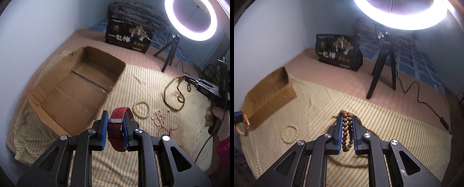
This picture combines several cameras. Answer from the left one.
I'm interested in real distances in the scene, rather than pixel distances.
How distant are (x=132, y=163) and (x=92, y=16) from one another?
0.912 meters

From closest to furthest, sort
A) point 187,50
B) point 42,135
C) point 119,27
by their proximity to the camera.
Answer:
point 42,135, point 119,27, point 187,50

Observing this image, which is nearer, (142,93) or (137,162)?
(137,162)

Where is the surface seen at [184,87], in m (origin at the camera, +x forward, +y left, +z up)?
(0.365, -0.352, 0.024)

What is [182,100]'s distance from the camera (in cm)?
31.5

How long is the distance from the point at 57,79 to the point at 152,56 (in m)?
0.471

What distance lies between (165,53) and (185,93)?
1.039 feet

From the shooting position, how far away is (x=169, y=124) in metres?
0.254

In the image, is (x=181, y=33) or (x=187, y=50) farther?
(x=187, y=50)

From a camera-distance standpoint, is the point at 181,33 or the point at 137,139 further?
the point at 181,33

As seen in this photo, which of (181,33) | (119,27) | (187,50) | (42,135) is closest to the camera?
(42,135)

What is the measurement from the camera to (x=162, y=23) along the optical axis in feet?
2.397

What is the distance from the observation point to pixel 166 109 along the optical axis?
0.920ft

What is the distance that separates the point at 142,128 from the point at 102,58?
252 millimetres

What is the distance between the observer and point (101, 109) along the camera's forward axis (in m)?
0.242

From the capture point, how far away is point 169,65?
446 mm

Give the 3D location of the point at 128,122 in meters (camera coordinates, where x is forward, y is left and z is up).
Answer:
(0.090, -0.014, -0.030)

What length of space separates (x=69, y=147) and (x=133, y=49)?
48.6 centimetres

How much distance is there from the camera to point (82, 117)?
0.216 m

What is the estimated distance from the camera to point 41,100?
201 mm

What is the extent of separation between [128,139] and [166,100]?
295mm

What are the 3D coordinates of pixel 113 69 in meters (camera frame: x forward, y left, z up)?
(0.301, 0.004, 0.079)

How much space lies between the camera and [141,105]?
0.272m
